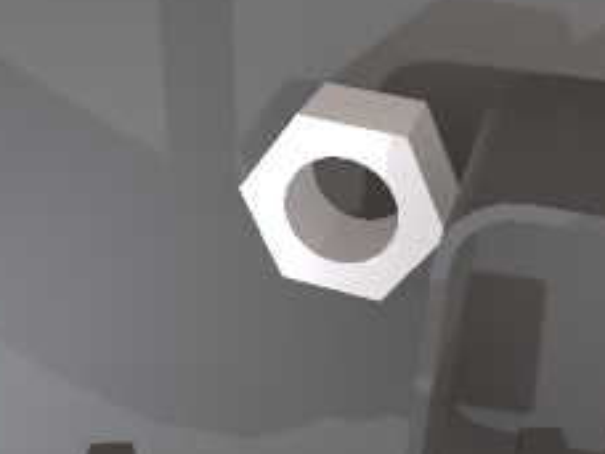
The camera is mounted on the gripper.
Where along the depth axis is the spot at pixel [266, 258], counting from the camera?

approx. 0.209m

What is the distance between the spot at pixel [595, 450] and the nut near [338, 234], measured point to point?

approx. 0.083m

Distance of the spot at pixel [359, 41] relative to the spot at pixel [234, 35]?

approx. 0.028m

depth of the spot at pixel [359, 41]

approx. 0.175m

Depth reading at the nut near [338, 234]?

approx. 0.187m

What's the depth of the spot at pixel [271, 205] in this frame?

approx. 0.176m

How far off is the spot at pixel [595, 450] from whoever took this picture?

approx. 0.201m

